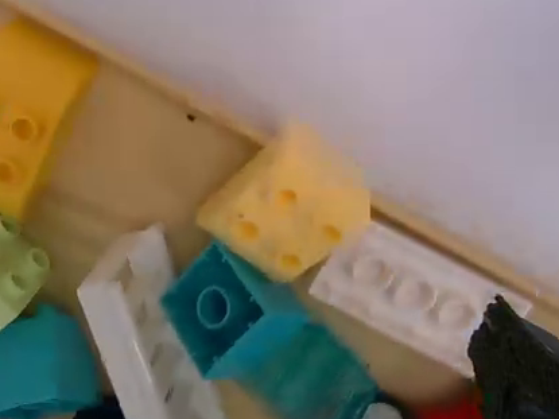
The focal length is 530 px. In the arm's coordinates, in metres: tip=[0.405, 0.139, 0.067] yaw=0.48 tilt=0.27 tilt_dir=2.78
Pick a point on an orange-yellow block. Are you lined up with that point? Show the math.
Orange-yellow block: at (18, 111)
Going straight down, the gripper lands at: (244, 215)
Offset right in the image ≈ -0.070 m
Offset up in the image ≈ 0.030 m
Image right, in the arm's axes = (cos(yaw), sin(yaw)) = (cos(0.48), sin(0.48)) = (0.887, 0.462)
Image up, in the arm's axes = (-sin(yaw), cos(yaw)) = (-0.462, 0.887)
Move = offset right * image right + offset up * image up = -0.070 * (0.887, 0.462) + 0.030 * (-0.462, 0.887) = (-0.076, -0.006) m
Target = tip + move = (0.405, 0.139) + (-0.076, -0.006) = (0.329, 0.133) m
Distance to move = sqrt((-0.076)^2 + (-0.006)^2) = 0.076 m
Lined up (within 0.02 m)? 0.076 >= 0.02, so no
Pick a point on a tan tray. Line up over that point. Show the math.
Tan tray: at (131, 80)
Going straight down, the gripper lands at: (244, 215)
Offset right in the image ≈ -0.041 m
Offset up in the image ≈ 0.037 m
Image right, in the arm's axes = (cos(yaw), sin(yaw)) = (cos(0.48), sin(0.48)) = (0.887, 0.462)
Image up, in the arm's axes = (-sin(yaw), cos(yaw)) = (-0.462, 0.887)
Move = offset right * image right + offset up * image up = -0.041 * (0.887, 0.462) + 0.037 * (-0.462, 0.887) = (-0.053, 0.014) m
Target = tip + move = (0.405, 0.139) + (-0.053, 0.014) = (0.352, 0.153) m
Distance to move = sqrt((-0.053)^2 + 0.014^2) = 0.055 m
Already lined up (within 0.02 m)? 0.055 >= 0.02, so no
